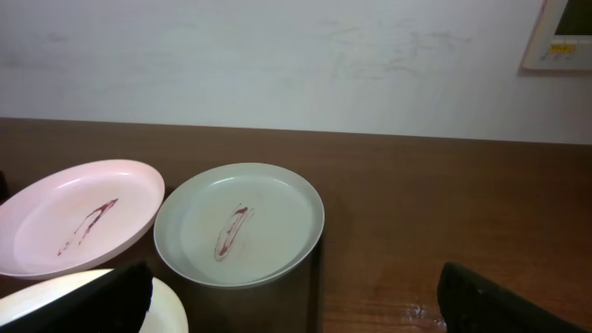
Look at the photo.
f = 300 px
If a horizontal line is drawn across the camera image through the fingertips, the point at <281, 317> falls below it.
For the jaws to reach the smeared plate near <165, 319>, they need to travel 11 centimetres left, 15 centimetres down and 10 centimetres forward.
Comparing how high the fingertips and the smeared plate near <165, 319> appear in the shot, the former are higher.
